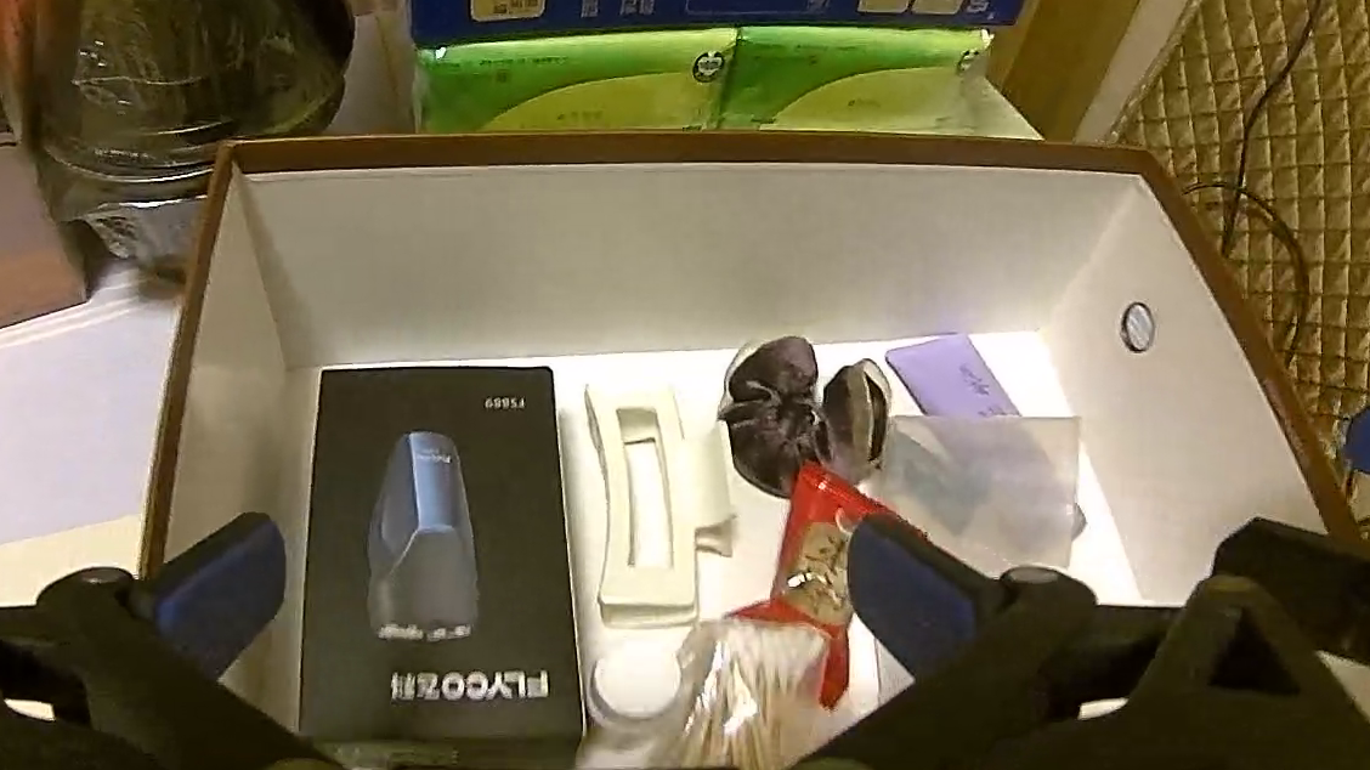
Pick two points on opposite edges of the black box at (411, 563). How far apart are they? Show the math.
Actual span ≈ 7.8 cm
Opposite edges: (307, 562), (569, 567)
Span in the image = √((569 - 307)² + (567 - 562)²) = 262 px
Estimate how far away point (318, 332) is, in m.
0.334
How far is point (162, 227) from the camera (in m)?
0.315
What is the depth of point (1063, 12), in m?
0.771
